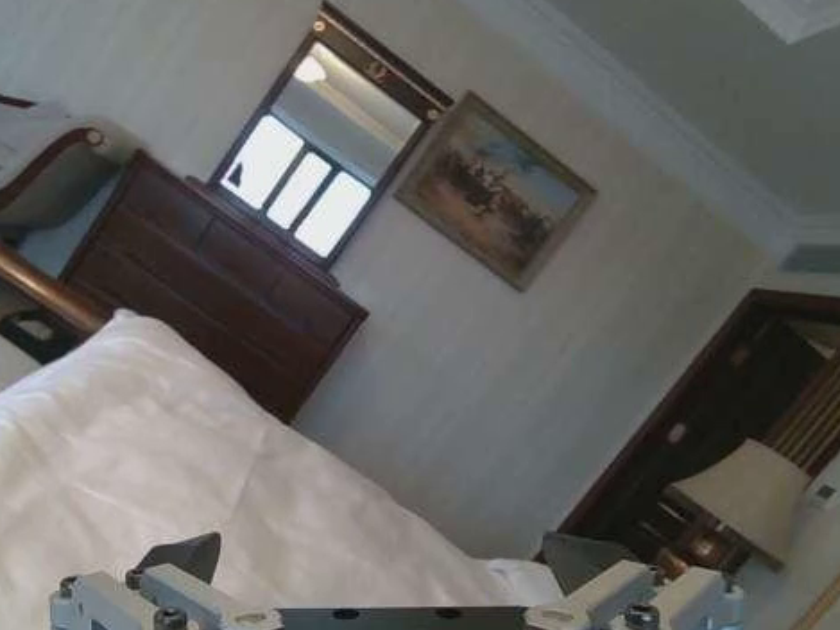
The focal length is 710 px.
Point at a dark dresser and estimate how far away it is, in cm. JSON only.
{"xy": [169, 255], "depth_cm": 294.3}
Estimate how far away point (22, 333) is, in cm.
265.8
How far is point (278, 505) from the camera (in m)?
1.06
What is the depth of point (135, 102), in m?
3.25
